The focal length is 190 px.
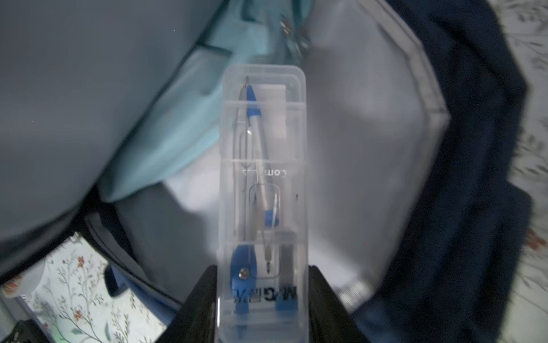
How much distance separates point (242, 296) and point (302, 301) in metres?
0.026

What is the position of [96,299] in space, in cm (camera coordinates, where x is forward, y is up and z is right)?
(30.9, -19.9, -27.2)

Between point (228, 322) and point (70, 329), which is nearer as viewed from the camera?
point (228, 322)

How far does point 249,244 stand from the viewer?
3.39 inches

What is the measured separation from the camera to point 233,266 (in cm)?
8.5

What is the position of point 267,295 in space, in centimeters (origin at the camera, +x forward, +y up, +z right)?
(8.2, -5.1, 0.1)

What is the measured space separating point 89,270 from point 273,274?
1.326ft

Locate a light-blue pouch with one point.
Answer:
(165, 142)

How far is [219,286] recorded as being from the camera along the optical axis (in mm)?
81

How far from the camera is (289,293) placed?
0.266 feet

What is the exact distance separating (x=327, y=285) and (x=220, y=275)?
0.045m

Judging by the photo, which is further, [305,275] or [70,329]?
[70,329]

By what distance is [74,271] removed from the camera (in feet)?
1.111

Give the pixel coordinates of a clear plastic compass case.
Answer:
(263, 178)

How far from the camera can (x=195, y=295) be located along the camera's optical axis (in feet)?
0.232

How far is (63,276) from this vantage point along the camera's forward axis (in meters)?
0.347

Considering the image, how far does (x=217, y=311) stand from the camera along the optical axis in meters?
0.067

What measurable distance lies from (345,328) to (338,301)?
0.42 inches

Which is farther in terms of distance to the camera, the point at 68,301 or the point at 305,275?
the point at 68,301
